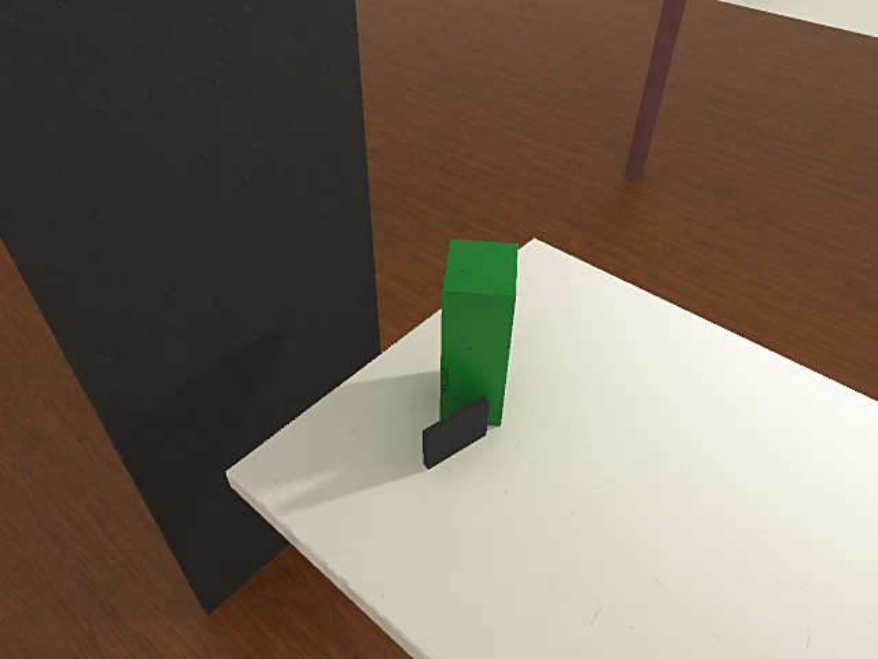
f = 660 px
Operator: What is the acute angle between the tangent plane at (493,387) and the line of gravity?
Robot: about 0°
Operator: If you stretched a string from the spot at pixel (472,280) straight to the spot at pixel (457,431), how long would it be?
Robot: about 15.7 cm
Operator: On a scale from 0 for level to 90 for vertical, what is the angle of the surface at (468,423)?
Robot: about 90°
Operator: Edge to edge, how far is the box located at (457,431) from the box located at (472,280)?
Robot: about 0.6 cm
